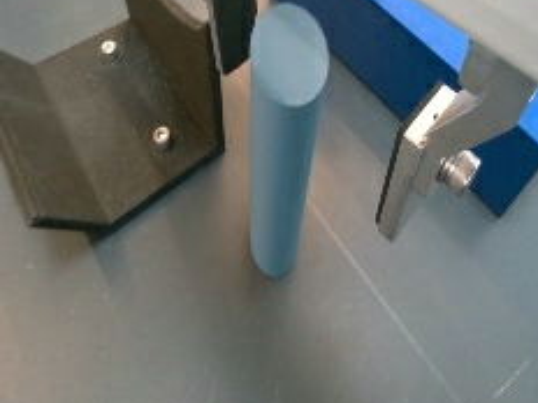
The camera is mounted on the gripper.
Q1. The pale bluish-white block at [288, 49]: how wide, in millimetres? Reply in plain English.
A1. From the image, the width of the pale bluish-white block at [288, 49] is estimated at 24 mm.

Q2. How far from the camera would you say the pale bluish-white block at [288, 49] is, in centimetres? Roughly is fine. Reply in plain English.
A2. Relative to the camera, the pale bluish-white block at [288, 49] sits at a depth of 13 cm.

